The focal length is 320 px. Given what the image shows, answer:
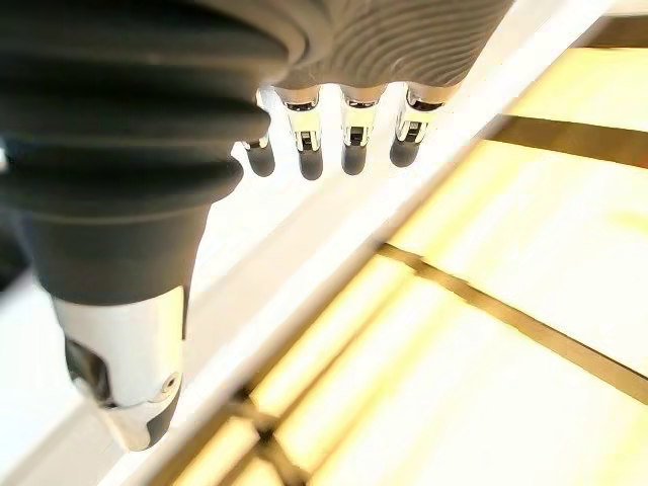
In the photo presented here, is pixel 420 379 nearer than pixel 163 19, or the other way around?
pixel 163 19

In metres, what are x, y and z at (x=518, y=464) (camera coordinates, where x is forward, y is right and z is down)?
(0.668, 0.440, 0.433)

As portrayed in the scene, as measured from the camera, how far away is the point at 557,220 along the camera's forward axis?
90.1 centimetres

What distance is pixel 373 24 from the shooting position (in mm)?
77

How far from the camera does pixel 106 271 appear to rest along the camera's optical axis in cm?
7.2

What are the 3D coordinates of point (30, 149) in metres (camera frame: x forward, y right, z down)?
(0.057, -0.049, -0.019)

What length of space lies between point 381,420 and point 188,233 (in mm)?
911

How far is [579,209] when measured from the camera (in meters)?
0.886

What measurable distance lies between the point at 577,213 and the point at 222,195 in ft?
3.669

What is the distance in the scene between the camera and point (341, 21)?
7.3 cm

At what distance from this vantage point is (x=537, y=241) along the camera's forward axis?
2.950 feet

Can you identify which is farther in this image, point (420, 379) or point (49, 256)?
point (420, 379)

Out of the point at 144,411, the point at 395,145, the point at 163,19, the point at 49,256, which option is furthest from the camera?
the point at 395,145

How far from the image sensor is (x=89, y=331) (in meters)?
0.084

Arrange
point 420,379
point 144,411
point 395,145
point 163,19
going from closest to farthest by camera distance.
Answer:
point 163,19 < point 144,411 < point 395,145 < point 420,379

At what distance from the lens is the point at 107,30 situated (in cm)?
4.6

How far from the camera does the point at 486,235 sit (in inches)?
38.52

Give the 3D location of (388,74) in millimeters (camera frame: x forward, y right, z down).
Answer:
(96, 24, -55)

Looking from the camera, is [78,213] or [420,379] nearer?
[78,213]

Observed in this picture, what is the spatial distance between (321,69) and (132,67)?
0.057 metres

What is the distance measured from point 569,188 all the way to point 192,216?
3.872 feet

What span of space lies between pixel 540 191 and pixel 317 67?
1.130 metres
